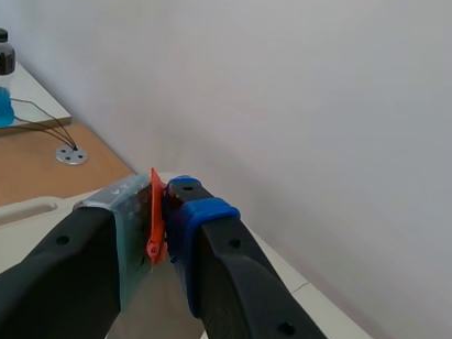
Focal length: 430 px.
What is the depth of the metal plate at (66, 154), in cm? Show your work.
Real span ≈ 7.3 cm
Edges: (55, 152), (86, 158)
Apparent span = sqrt((86 - 55)^2 + (158 - 152)^2) = 32 px
Distance from the camera = focal length * real span / apparent span = 430 * 7.3 / 32 = 98.1 cm
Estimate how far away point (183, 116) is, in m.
0.853
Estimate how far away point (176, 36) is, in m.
0.808
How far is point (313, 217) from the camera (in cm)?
69.8
